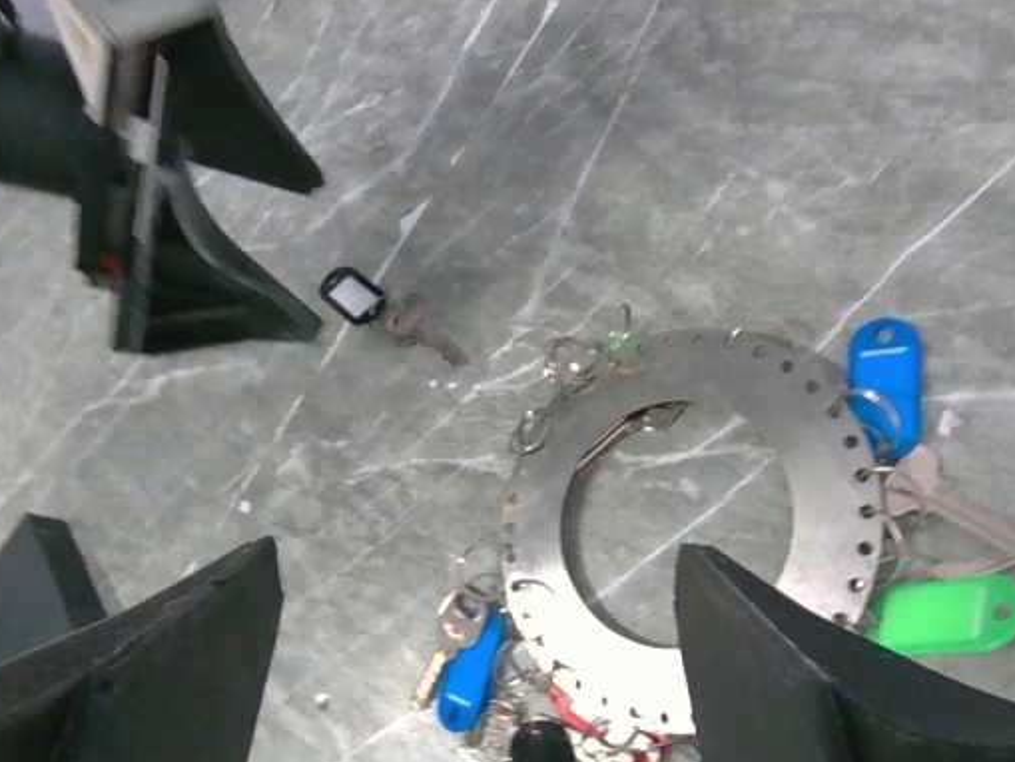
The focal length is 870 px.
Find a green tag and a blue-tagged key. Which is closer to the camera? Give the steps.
Green tag: at (952, 617), depth ≈ 23.7 cm
Blue-tagged key: at (886, 350), depth ≈ 28.0 cm
Depths: 23.7 < 28.0
Closer: green tag
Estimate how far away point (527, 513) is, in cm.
33.8
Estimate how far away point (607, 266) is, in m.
0.354
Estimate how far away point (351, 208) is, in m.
0.450
